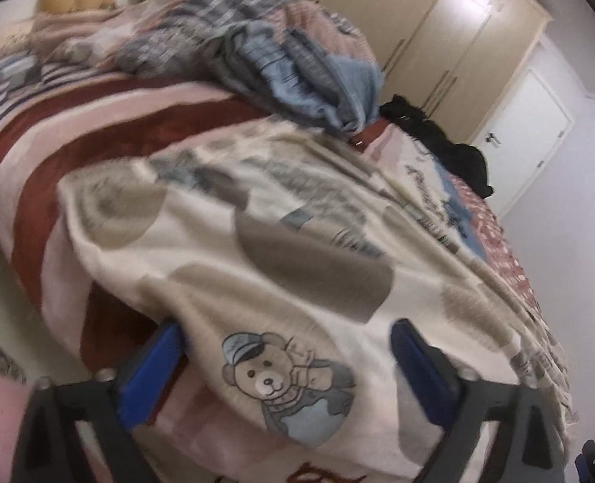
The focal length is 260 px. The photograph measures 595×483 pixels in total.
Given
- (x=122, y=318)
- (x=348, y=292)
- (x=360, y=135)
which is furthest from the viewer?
(x=360, y=135)

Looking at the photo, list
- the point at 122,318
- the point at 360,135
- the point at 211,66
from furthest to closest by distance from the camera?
the point at 360,135 → the point at 211,66 → the point at 122,318

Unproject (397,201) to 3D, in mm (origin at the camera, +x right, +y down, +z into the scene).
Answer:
(112, -44, 270)

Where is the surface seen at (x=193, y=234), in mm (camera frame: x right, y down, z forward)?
(-55, -4, 130)

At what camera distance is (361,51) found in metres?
0.743

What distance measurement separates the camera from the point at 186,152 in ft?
0.581

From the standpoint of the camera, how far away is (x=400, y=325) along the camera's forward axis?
10.1 centimetres

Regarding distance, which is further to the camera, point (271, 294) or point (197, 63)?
point (197, 63)

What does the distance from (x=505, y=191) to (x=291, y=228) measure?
3.121 meters

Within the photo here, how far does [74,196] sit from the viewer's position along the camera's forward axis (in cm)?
10.0

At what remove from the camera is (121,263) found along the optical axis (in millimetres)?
102

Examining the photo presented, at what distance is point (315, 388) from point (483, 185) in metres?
1.153

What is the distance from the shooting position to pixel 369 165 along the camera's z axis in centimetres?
30.7

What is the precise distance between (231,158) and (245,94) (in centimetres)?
22.4

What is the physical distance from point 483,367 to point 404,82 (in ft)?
6.965

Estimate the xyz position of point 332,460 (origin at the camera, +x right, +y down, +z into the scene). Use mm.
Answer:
(22, 129, 111)

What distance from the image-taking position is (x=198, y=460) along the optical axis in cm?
9.3

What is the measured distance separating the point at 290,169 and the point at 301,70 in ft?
0.953

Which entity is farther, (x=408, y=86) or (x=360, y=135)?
(x=408, y=86)

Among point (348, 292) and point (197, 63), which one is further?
point (197, 63)

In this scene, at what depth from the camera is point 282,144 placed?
0.834 ft

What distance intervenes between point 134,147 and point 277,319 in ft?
0.608

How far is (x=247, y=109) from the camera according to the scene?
1.072ft
